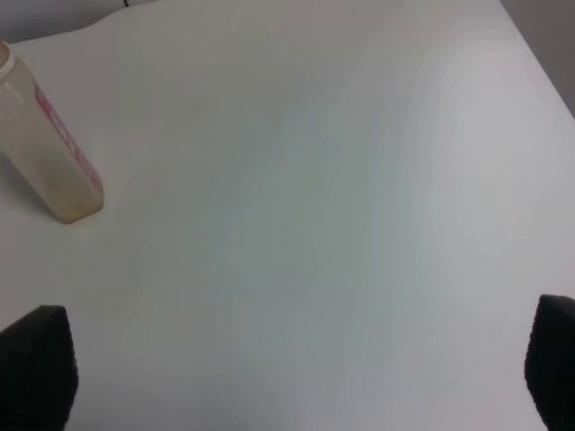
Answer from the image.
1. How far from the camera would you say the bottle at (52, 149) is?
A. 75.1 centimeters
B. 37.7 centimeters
B.
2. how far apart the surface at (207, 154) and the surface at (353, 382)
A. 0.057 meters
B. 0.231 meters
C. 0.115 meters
B.
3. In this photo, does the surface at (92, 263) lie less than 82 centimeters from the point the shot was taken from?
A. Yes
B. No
A.
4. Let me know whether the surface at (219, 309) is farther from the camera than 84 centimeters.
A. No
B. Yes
A.
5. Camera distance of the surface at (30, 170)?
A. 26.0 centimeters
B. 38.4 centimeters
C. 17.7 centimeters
B.
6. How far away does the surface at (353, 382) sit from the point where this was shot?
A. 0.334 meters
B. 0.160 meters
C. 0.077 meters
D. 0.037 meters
A.
